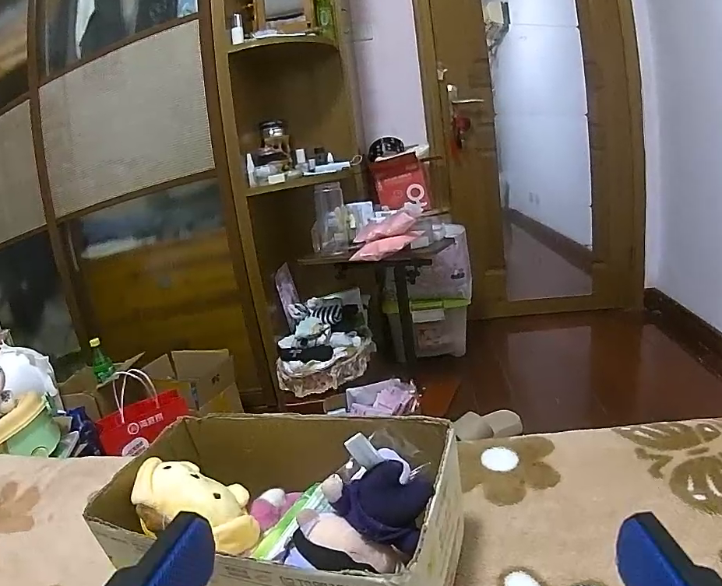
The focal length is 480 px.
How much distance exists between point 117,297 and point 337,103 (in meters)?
0.99

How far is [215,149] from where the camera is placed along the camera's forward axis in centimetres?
131.5

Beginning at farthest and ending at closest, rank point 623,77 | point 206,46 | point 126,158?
1. point 623,77
2. point 126,158
3. point 206,46

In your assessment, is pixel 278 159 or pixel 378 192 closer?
pixel 278 159

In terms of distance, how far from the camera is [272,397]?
4.996ft

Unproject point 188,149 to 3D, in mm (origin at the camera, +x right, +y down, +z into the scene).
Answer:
(-513, -439, 1328)

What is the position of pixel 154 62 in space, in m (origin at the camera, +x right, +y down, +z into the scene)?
(-0.637, -0.725, 1.257)

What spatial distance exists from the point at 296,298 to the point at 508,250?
94.8cm

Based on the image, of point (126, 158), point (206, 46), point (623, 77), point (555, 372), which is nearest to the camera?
point (206, 46)

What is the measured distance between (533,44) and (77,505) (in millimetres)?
2078

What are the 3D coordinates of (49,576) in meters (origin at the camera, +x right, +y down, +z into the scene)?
(-0.328, 0.260, 0.345)

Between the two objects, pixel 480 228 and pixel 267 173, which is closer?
pixel 267 173

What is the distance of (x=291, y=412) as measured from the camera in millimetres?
1343

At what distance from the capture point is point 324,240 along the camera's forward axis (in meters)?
1.40

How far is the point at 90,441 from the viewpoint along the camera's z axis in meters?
1.00

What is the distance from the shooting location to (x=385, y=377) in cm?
154.3

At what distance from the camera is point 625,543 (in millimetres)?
84

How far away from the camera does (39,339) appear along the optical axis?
5.467 feet

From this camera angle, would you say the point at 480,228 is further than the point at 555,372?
Yes

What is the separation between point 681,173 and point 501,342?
102.7 centimetres

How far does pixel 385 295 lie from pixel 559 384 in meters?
0.66

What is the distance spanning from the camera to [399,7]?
169.9 cm

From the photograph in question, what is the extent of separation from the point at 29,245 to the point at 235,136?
3.133 ft
